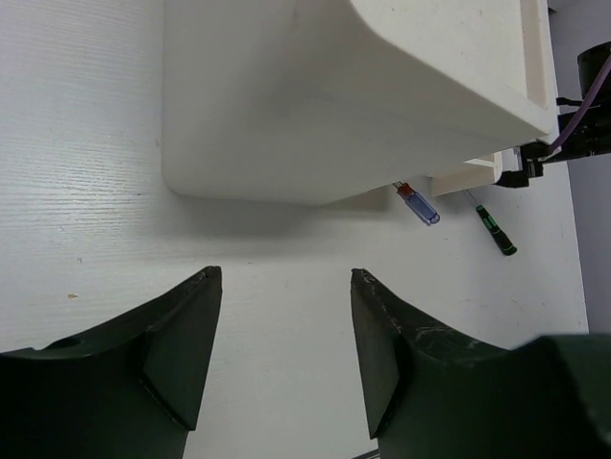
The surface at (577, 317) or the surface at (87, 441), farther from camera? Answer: surface at (577, 317)
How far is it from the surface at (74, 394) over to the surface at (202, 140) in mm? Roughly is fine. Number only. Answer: 212
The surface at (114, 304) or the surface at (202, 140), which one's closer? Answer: surface at (202, 140)
